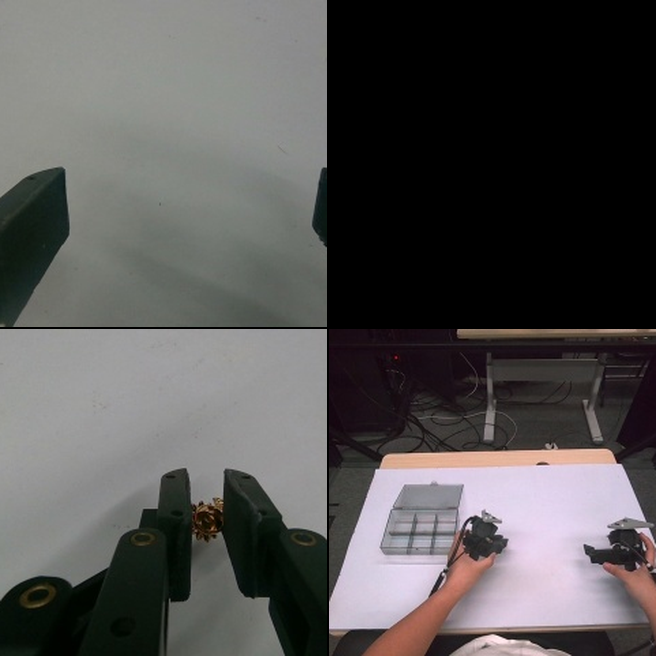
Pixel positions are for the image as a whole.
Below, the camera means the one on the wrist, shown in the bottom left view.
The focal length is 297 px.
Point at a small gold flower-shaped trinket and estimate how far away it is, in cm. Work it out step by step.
Location: (207, 519)
Opposite edges: (207, 503), (207, 540)
Apparent size = 540 - 503 = 37 px
Actual size ≈ 1.3 cm
Depth = focal length · actual size / apparent size = 297 · 1.3 / 37 = 10.4 cm
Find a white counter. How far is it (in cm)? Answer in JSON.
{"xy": [33, 431], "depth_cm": 13.6}
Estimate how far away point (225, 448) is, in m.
0.144
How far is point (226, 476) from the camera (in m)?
0.103
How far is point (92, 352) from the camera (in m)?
0.159
